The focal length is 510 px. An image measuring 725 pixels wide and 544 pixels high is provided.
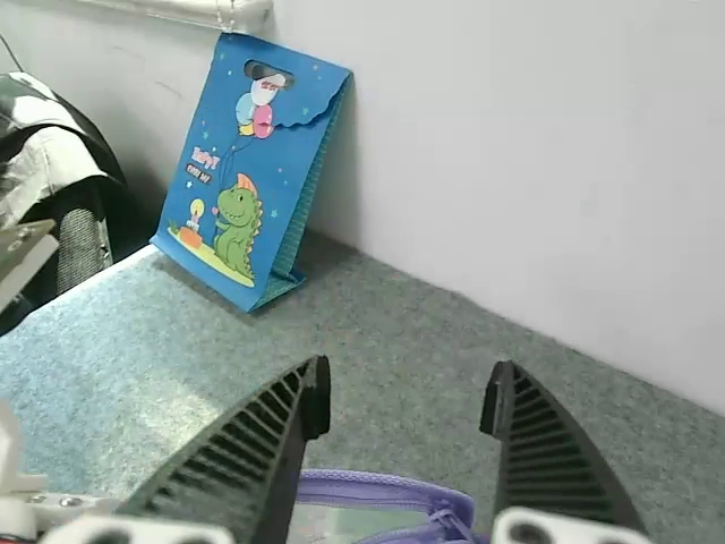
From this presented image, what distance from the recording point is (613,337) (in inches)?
18.24

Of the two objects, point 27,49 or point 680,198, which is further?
point 27,49

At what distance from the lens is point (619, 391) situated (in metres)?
0.454

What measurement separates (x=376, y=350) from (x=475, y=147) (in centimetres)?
21.3

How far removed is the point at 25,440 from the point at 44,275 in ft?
1.066

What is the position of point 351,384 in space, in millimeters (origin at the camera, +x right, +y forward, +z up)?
(-21, 474, -104)

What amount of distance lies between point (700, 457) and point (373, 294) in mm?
327

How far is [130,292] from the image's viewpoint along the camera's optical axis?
585mm

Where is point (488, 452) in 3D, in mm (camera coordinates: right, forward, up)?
(93, 417, -146)

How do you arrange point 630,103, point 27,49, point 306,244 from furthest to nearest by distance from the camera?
point 27,49 → point 306,244 → point 630,103

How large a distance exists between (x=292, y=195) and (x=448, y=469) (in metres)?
0.295

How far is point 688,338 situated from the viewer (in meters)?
0.419

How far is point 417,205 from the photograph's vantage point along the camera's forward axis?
52.6 cm

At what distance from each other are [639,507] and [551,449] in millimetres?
357

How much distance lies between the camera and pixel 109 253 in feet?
2.308

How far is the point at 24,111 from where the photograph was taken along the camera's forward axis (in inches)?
25.84

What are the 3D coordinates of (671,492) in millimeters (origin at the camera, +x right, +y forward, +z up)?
(223, 384, -165)

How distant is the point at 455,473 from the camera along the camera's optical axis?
0.406 m

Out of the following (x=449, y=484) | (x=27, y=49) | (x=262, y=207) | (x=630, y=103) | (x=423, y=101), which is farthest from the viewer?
(x=27, y=49)

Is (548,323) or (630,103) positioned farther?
(548,323)

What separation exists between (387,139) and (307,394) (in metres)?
0.427

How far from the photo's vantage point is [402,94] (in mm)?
470

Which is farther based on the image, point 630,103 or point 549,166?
point 549,166
